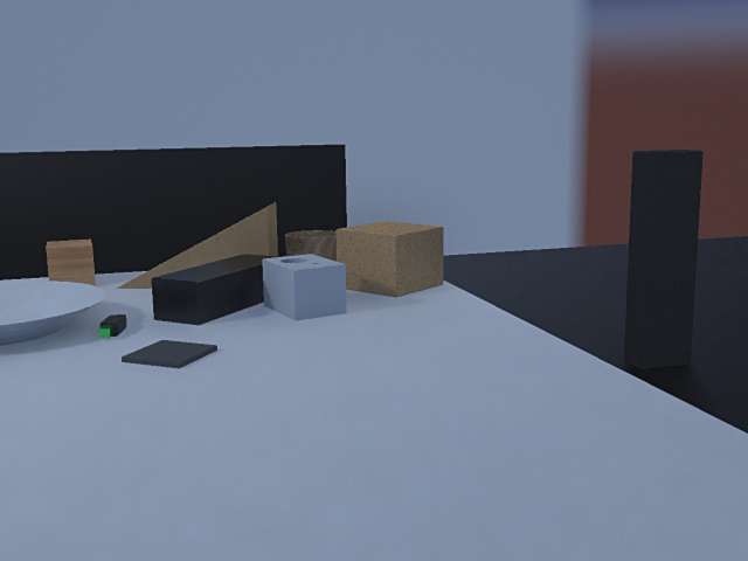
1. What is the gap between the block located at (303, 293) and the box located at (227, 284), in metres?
0.008 m.
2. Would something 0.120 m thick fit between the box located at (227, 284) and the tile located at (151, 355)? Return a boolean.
False
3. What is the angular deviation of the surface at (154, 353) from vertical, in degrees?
90°.
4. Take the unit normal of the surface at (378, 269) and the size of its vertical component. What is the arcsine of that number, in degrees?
0°.
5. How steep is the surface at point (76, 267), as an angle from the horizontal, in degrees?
90°.
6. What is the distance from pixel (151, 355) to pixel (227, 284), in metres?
0.137 m.
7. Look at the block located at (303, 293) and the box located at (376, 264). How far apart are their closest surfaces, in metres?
0.050 m.
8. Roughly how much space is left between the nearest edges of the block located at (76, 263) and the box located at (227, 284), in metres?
0.147 m.
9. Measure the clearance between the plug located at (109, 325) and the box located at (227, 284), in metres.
0.027 m.
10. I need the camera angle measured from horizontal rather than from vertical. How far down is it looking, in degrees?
11°.
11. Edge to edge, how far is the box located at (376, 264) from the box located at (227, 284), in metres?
0.053 m.
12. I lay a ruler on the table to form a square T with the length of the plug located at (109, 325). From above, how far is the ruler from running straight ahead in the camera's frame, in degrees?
88°.
